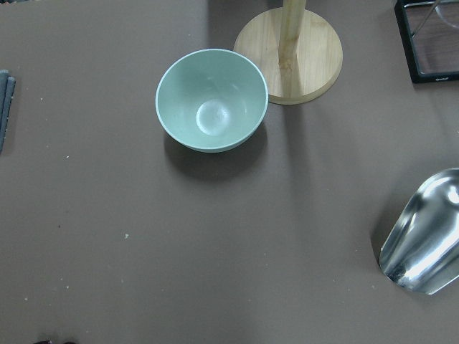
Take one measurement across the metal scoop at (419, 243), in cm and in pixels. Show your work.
Physical size ≈ 11.1 cm
Opposite edges: (419, 188), (419, 291)
Size in the image = 291 - 188 = 103 px
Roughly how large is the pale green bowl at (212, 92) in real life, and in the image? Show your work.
Physical size ≈ 13.2 cm
Opposite edges: (173, 137), (250, 61)
Size in the image = sqrt((250 - 173)^2 + (137 - 61)^2) = 108 px
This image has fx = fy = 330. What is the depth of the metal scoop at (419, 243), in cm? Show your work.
Depth = focal length * physical size / size in the image = 330 * 11.1 / 103 = 35.6 cm
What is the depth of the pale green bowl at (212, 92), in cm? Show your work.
Depth = focal length * physical size / size in the image = 330 * 13.2 / 108 = 40.3 cm
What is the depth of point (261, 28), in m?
0.467
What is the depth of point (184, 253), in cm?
39.8
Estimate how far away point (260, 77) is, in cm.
39.6
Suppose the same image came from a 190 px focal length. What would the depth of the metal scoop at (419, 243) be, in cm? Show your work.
Depth = focal length * physical size / size in the image = 190 * 11.1 / 103 = 20.5 cm
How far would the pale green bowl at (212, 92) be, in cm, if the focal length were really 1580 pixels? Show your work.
Depth = focal length * physical size / size in the image = 1580 * 13.2 / 108 = 193.1 cm
